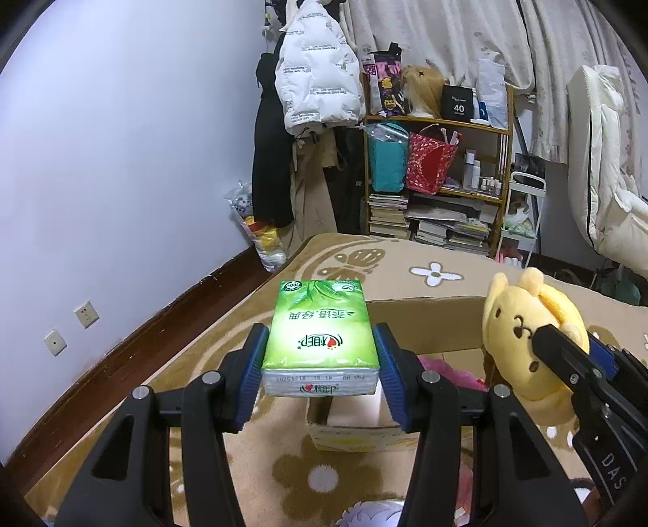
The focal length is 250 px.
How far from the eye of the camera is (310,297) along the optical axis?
13.9 cm

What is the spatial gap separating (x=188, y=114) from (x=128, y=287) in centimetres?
77.8

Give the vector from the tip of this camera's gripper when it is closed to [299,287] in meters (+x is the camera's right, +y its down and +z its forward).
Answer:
(-0.012, -0.021, 0.019)

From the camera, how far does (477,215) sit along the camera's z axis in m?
1.044

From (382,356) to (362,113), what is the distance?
3.422 feet

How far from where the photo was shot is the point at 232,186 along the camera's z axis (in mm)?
1153

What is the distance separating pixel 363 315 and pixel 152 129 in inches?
42.59

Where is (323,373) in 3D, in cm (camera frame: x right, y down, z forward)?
(0.1, 4.4, 9.6)

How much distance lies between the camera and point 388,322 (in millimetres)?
285

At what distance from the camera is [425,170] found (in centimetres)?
93.1

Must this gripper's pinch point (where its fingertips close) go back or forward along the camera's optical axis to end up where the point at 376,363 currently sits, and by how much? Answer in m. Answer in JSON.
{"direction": "back", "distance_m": 0.034}

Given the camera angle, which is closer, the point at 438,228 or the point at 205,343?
the point at 205,343

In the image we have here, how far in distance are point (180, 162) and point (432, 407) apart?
1148 mm

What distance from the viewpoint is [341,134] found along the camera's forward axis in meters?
1.137

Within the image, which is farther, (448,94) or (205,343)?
(448,94)

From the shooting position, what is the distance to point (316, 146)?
104.8 centimetres

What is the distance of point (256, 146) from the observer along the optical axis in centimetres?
101.9

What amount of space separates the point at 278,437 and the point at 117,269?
928mm

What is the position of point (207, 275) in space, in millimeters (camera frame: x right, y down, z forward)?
(-572, 50, 1176)

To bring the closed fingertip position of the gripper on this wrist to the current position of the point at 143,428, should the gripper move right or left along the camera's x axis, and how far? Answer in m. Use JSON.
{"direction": "left", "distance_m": 0.051}

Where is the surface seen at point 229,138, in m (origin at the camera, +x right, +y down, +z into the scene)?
(-0.445, -0.615, 1.052)

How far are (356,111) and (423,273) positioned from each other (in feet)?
2.213

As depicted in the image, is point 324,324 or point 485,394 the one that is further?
point 324,324

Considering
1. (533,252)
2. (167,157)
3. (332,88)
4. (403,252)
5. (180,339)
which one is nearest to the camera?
(403,252)

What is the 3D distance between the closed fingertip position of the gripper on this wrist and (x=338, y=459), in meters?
0.201

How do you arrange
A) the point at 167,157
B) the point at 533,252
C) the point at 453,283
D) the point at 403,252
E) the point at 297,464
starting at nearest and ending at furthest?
the point at 297,464
the point at 453,283
the point at 403,252
the point at 167,157
the point at 533,252

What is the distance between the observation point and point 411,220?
1.175 metres
